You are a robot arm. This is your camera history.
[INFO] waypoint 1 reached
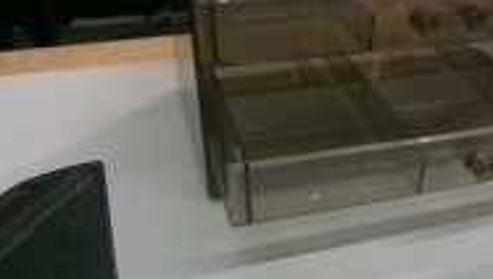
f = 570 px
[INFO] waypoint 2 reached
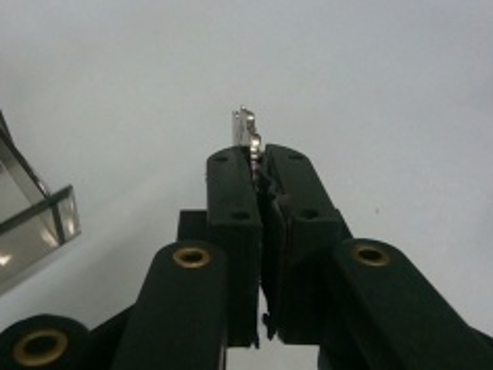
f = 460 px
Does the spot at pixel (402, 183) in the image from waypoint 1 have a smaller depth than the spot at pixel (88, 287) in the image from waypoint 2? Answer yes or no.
No
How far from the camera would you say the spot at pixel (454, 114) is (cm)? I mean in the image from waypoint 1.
About 29.9 centimeters
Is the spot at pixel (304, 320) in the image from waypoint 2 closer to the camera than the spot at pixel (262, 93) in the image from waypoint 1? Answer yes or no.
Yes
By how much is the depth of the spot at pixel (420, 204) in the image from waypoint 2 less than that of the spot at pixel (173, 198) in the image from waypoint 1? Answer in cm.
7.6 centimeters
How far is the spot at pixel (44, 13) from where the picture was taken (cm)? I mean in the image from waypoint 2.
About 25.1 centimeters
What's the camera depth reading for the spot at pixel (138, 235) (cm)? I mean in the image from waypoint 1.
About 27.8 centimeters
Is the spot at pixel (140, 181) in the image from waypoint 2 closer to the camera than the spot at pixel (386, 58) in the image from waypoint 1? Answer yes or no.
Yes
